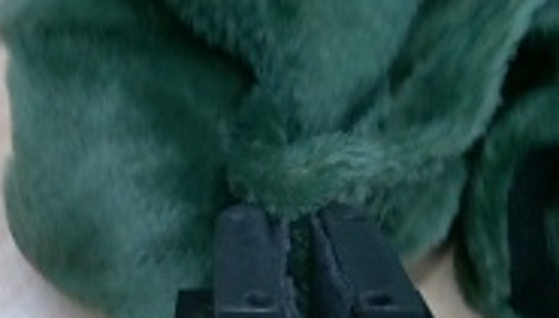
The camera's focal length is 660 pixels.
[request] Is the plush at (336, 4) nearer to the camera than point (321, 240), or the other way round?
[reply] Point (321, 240)
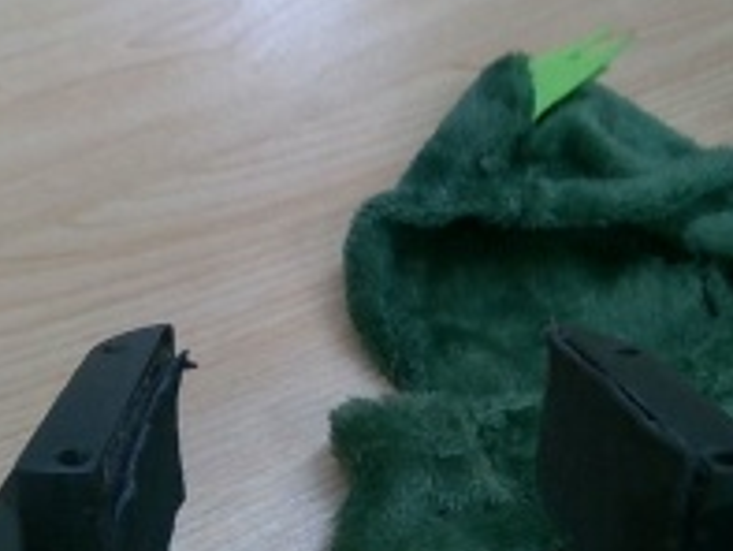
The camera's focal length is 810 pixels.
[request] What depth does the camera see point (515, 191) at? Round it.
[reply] 0.17m
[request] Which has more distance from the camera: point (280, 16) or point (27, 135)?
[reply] Point (280, 16)
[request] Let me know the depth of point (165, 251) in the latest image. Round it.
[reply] 0.18m
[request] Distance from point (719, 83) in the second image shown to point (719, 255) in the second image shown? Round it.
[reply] 0.08m
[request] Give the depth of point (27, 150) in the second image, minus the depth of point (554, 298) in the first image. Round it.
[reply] 0.05m
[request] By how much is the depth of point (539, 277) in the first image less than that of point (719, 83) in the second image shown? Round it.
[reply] 0.10m
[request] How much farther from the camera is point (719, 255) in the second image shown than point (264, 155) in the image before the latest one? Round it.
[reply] 0.09m
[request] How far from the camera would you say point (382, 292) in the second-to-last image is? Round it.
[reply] 0.08m
